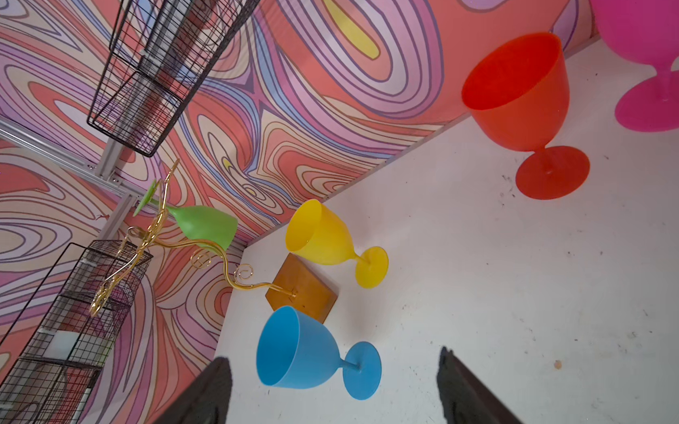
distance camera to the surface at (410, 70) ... 49.3 cm
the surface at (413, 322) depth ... 39.5 cm
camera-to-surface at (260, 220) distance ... 88.4 cm
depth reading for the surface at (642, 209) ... 28.5 cm
